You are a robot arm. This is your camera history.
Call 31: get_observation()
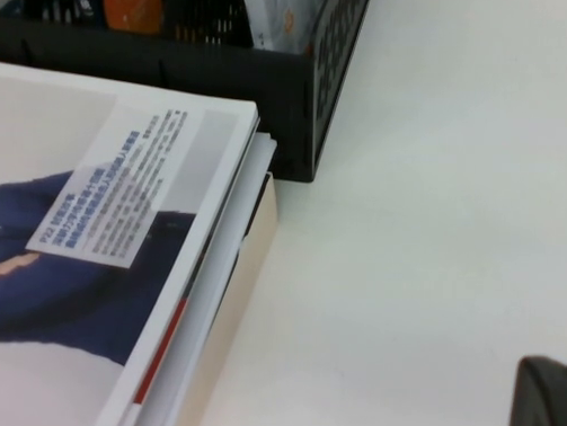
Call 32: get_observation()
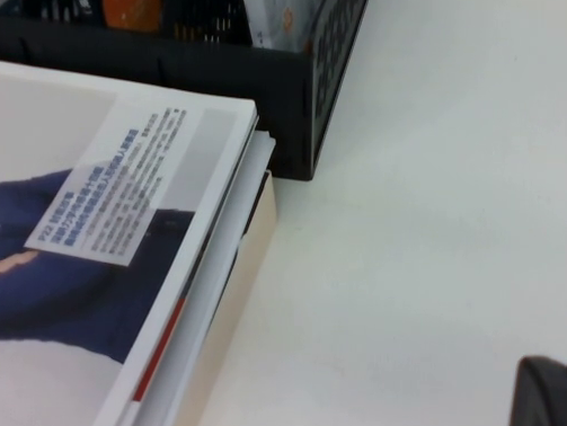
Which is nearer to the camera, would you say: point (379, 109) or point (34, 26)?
Point (34, 26)
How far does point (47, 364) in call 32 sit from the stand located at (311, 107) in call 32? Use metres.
0.189 m
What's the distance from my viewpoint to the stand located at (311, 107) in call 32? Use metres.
0.372 m
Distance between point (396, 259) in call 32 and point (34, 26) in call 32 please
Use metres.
0.235 m
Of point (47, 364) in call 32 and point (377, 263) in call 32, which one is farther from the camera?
Point (377, 263) in call 32
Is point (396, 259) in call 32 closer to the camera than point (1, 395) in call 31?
Nope
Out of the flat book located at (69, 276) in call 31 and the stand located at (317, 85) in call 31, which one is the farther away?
The stand
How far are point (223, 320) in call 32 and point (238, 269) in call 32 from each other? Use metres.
0.027 m
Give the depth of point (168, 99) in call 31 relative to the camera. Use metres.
0.376 m
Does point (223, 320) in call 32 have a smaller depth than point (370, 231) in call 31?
Yep
